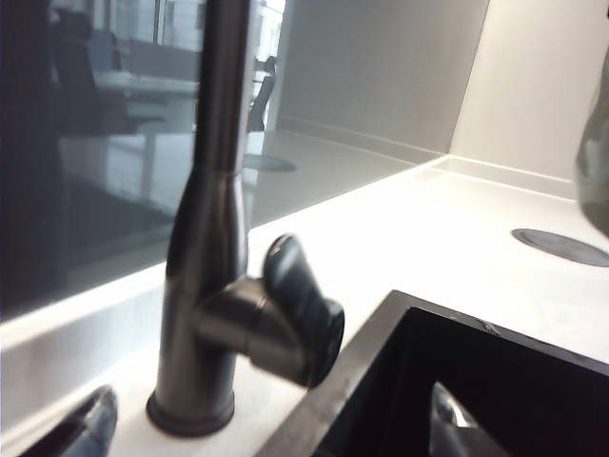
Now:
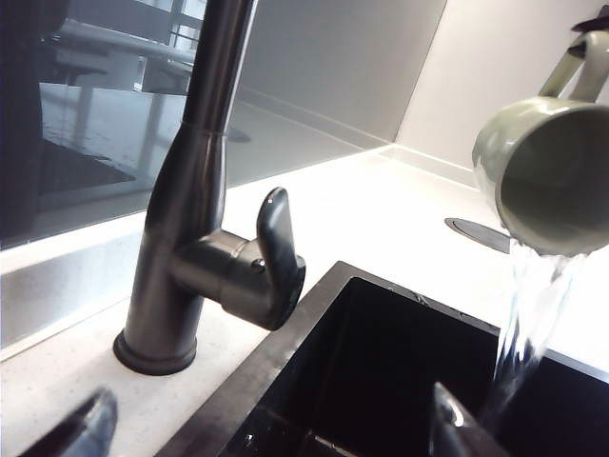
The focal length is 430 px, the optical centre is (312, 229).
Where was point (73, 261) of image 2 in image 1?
[100, 319]
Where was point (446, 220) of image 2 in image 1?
[514, 232]
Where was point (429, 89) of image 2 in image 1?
[481, 95]
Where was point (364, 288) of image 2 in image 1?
[425, 319]
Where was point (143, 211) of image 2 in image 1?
hidden
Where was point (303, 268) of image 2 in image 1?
[340, 313]
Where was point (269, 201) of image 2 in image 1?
[276, 250]
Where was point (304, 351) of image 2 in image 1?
[358, 400]
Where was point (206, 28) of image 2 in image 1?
[208, 60]
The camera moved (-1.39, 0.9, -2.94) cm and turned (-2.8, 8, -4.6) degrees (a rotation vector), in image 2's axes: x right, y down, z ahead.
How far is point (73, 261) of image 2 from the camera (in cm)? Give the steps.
Same point in image 1: (100, 319)
Lens distortion: small
With the camera's turn undone = (100, 319) rotated by (2.8, -8, 4.6) degrees = (15, 283)
Parallax in x = 15 - 73 = -58 px
Pixels from centre = 15 - 312 = -297 px
Depth = (focal length · move right - pixels from centre · move ahead) / parallax = (430 · (-1.39) - (-297) · (-2.94)) / (-58) = (-597.7 - 873.18) / (-58) = -1470.88 / (-58) = 25.4 cm
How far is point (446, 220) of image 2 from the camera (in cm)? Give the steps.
Same point in image 1: (514, 232)
Lens distortion: small
With the camera's turn undone = (514, 232) rotated by (2.8, -8, 4.6) degrees = (445, 224)
Parallax in y = 224 - 220 = 4 px, too small to triangulate
Depth ≈ 83.4 cm
